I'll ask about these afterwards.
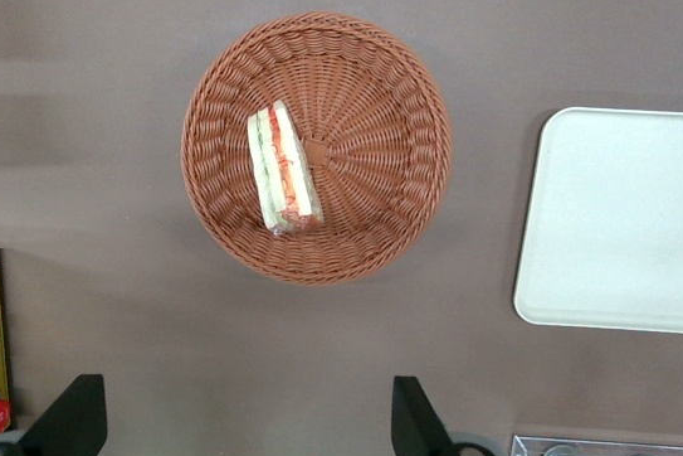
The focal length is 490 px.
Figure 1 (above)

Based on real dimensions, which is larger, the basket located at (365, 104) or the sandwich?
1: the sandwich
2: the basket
2
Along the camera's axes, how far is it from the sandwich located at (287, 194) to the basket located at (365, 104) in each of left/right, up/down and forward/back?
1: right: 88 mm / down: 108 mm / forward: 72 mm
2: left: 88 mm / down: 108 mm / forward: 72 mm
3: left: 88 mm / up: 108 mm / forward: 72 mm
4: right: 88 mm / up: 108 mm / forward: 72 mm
4
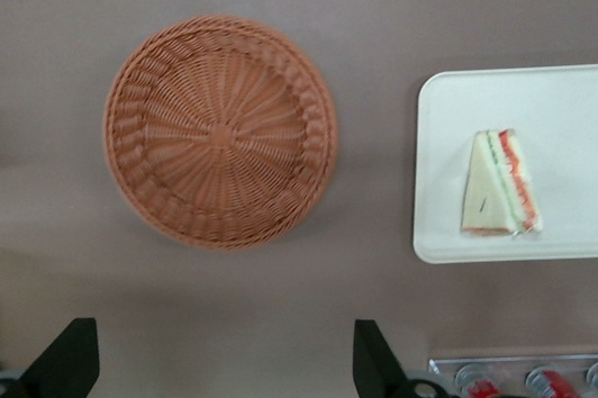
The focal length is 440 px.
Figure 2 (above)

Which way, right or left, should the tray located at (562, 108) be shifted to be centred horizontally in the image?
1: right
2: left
2
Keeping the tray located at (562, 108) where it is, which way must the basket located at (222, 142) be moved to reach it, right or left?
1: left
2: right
2
